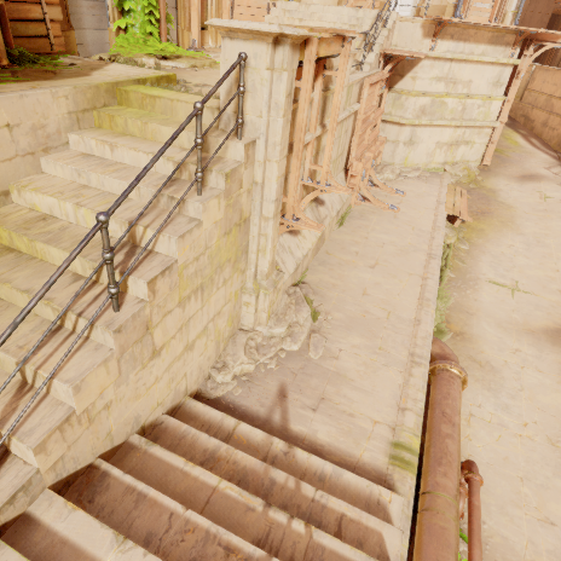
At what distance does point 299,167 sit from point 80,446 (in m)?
4.23

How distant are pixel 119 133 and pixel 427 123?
11.8 meters

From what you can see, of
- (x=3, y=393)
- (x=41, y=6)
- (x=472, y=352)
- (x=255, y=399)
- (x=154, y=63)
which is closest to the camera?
(x=3, y=393)

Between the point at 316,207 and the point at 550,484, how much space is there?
6.67 meters

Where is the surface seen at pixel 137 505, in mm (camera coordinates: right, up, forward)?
(-1247, -1933, 3553)

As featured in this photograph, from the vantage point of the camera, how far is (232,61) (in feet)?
14.5

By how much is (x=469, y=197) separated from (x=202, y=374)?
11.9 metres

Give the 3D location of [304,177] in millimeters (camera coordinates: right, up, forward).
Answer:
(459, 2060, 7442)

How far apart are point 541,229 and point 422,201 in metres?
3.84

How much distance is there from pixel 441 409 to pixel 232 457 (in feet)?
12.9

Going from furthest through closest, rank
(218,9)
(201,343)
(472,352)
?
(218,9), (472,352), (201,343)

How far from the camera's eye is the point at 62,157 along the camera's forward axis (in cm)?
479

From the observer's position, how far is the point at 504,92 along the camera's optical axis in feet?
47.9

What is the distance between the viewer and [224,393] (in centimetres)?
570

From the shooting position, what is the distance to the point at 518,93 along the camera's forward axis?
65.4ft

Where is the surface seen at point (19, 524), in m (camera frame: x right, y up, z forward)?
(-1.97, -1.82, 3.10)

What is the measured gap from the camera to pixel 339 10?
12.2 meters

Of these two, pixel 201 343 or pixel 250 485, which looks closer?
pixel 250 485

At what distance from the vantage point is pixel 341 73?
620 cm

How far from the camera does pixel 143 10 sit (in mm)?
8482

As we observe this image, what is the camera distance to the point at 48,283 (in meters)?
2.77

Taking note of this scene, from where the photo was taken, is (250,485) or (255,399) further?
(255,399)

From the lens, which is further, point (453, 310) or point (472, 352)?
point (453, 310)
